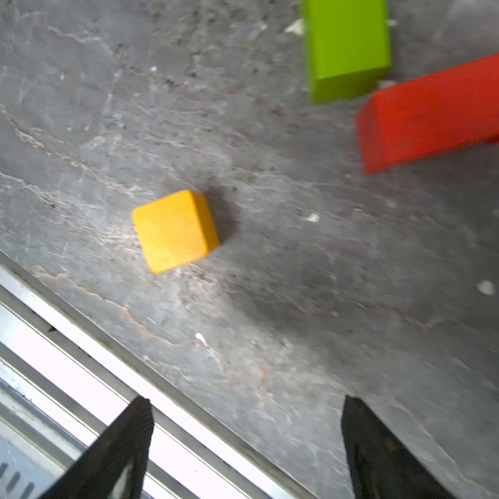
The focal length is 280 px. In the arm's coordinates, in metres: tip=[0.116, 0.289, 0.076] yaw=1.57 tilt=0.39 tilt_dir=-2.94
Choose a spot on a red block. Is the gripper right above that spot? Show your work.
Red block: pixel (461, 106)
Going straight down, the gripper lands at: (264, 334)
Gap right in the image ≈ 0.081 m
Gap up in the image ≈ 0.104 m
Image right, in the arm's axes = (cos(yaw), sin(yaw)) = (cos(1.57), sin(1.57)) = (0.001, 1.000)
Image up, in the arm's axes = (-sin(yaw), cos(yaw)) = (-1.000, 0.001)
Move = gap right × image right + gap up × image up = 0.081 × (0.001, 1.000) + 0.104 × (-1.000, 0.001) = (-0.104, 0.081) m
Target = tip + move = (0.116, 0.289) + (-0.104, 0.081) = (0.012, 0.370) m
Distance to move = √((-0.104)² + 0.081²) = 0.132 m
Lined up (within 0.02 m)? 0.132 ≥ 0.02, so no
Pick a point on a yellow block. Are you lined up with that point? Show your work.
Yellow block: pixel (173, 222)
Going straight down, the gripper lands at: (264, 334)
Gap right in the image ≈ -0.041 m
Gap up in the image ≈ 0.059 m
Image right, in the arm's axes = (cos(yaw), sin(yaw)) = (cos(1.57), sin(1.57)) = (0.001, 1.000)
Image up, in the arm's axes = (-sin(yaw), cos(yaw)) = (-1.000, 0.001)
Move = gap right × image right + gap up × image up = -0.041 × (0.001, 1.000) + 0.059 × (-1.000, 0.001) = (-0.059, -0.041) m
Target = tip + move = (0.116, 0.289) + (-0.059, -0.041) = (0.057, 0.248) m
Distance to move = √((-0.059)² + (-0.041)²) = 0.072 m
Lined up (within 0.02 m)? 0.072 ≥ 0.02, so no
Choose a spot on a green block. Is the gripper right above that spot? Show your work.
Green block: pixel (347, 50)
Going straight down, the gripper lands at: (264, 334)
Gap right in the image ≈ 0.034 m
Gap up in the image ≈ 0.125 m
Image right, in the arm's axes = (cos(yaw), sin(yaw)) = (cos(1.57), sin(1.57)) = (0.001, 1.000)
Image up, in the arm's axes = (-sin(yaw), cos(yaw)) = (-1.000, 0.001)
Move = gap right × image right + gap up × image up = 0.034 × (0.001, 1.000) + 0.125 × (-1.000, 0.001) = (-0.125, 0.034) m
Target = tip + move = (0.116, 0.289) + (-0.125, 0.034) = (-0.009, 0.323) m
Distance to move = √((-0.125)² + 0.034²) = 0.130 m
Lined up (within 0.02 m)? 0.130 ≥ 0.02, so no
